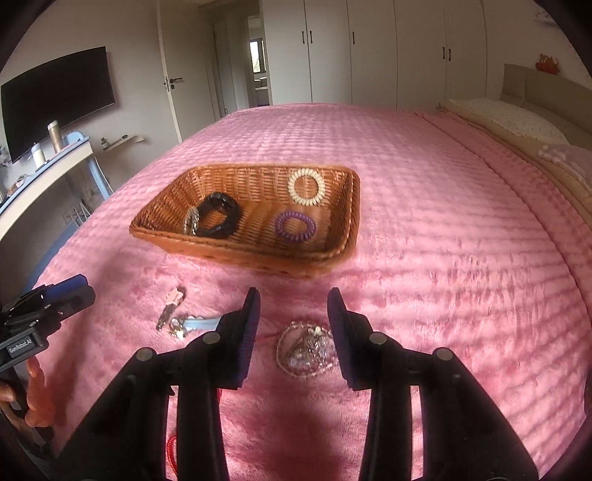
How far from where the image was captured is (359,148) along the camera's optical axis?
541 millimetres

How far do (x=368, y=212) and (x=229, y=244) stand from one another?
215 mm

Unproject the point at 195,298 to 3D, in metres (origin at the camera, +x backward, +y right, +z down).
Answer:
(-0.234, -0.113, 0.064)

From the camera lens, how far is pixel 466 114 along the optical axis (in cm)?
81.5

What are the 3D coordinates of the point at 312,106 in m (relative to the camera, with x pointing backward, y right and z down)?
(-1.109, 0.095, -0.749)

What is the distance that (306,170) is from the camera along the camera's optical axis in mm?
319

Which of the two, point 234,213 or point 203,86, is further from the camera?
point 203,86

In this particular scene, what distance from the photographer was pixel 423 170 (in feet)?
1.454

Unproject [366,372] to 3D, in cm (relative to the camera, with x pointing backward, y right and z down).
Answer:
(-6.8, 2.5, 4.6)

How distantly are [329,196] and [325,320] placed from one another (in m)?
0.189

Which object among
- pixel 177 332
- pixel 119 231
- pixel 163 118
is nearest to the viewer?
pixel 177 332

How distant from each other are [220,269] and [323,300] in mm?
129

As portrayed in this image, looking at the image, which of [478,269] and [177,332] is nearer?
[177,332]

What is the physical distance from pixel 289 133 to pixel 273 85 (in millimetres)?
1445

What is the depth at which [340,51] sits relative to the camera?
1.384m

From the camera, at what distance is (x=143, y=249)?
0.981ft

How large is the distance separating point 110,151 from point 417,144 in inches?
77.99

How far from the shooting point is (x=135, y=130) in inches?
56.28

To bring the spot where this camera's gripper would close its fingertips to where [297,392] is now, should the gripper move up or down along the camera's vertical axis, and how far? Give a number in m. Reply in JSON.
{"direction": "down", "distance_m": 0.087}

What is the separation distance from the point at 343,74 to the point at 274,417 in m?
2.128

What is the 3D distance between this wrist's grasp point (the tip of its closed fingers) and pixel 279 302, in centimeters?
10.2

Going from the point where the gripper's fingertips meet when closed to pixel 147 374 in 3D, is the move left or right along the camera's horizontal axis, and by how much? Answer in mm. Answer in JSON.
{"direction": "left", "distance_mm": 52}

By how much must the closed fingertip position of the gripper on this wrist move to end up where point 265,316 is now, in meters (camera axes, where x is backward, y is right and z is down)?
(-0.085, -0.030, 0.037)

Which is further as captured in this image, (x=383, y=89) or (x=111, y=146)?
(x=383, y=89)

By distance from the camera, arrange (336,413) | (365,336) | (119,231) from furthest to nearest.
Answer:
(119,231)
(336,413)
(365,336)

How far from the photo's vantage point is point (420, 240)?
0.278 metres

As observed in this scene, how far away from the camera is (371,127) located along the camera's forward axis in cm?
71.4
